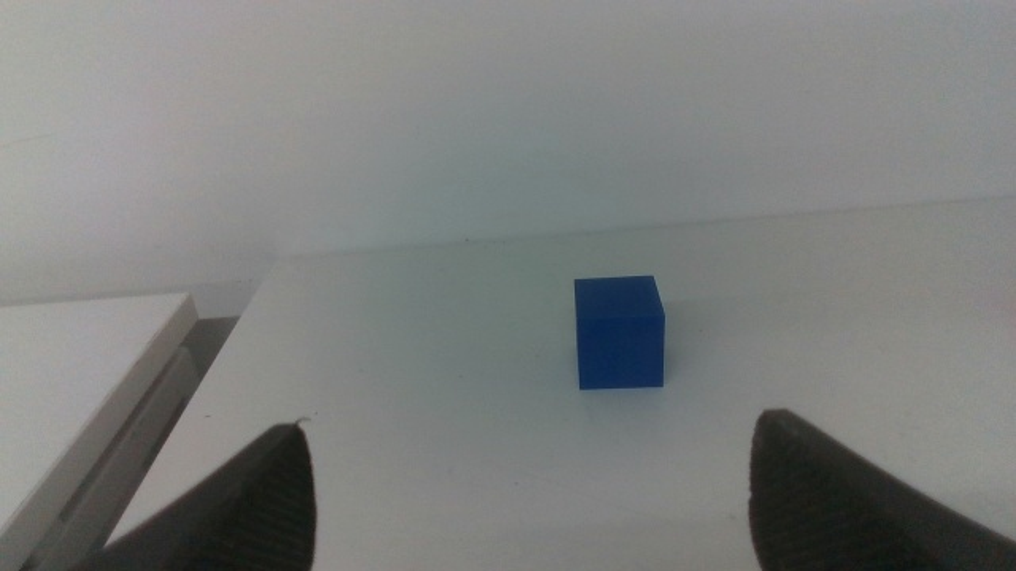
1. Is the blue cube at 618,332's width under 10 centimetres?
Yes
2. Which one's nearer, the pale ledge at 96,373 or the blue cube at 618,332? Answer in a sentence.
Out of the pale ledge at 96,373 and the blue cube at 618,332, closest to the camera is the blue cube.
